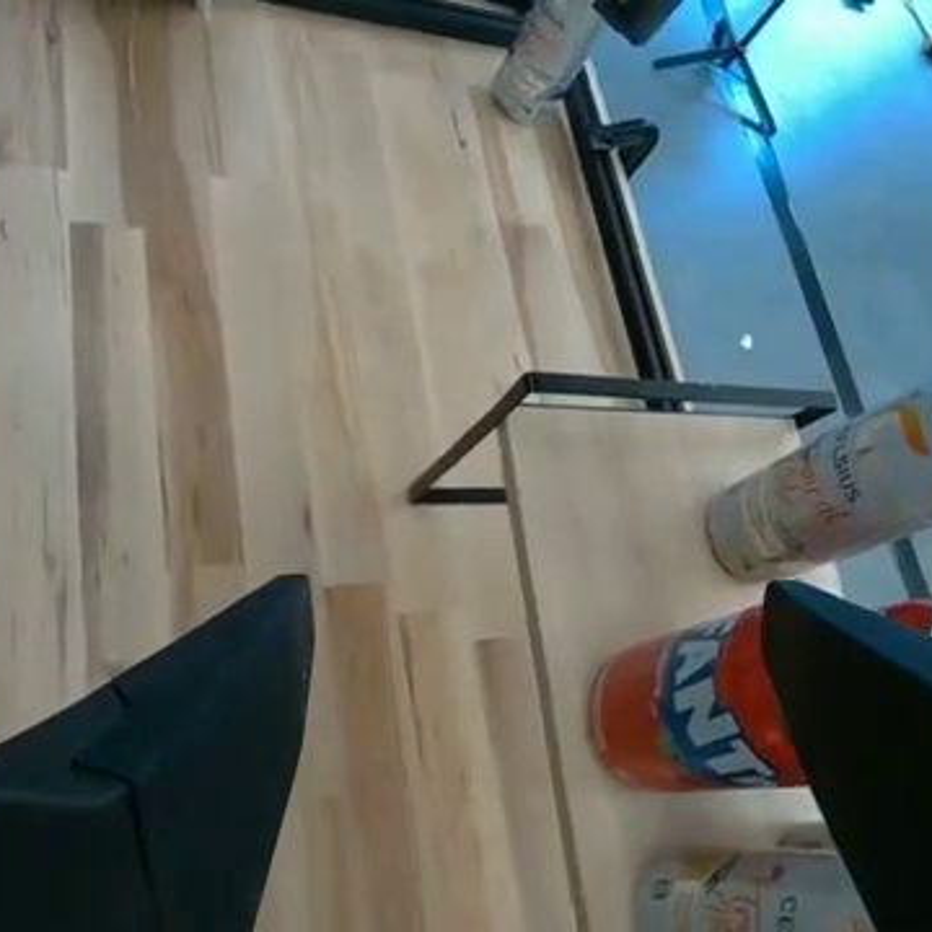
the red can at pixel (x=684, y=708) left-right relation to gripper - right
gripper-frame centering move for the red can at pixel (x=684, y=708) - right 7cm, down 14cm
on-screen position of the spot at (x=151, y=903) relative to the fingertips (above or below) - below
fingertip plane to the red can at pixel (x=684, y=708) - 17cm
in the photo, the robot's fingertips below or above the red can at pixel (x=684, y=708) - above
